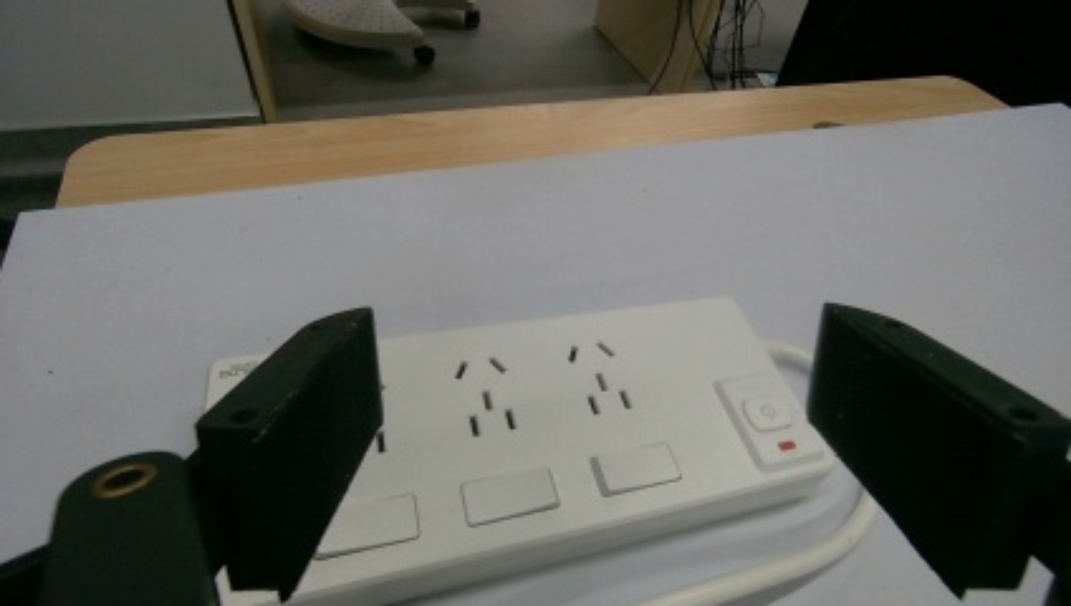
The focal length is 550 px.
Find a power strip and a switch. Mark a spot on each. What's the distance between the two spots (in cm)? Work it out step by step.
Power strip: pixel (597, 430), depth ≈ 19.3 cm
Switch: pixel (514, 496), depth ≈ 17.3 cm
Difference in the image plane ≈ 3.3 cm
Depth difference = 19.3 − 17.3 = 2.0 cm
Distance = √(difference in the image plane² + depth difference²) = √(3.3² + 2.0²) = 3.9 cm
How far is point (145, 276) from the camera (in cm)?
24.1
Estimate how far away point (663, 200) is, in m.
0.332
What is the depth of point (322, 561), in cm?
15.4
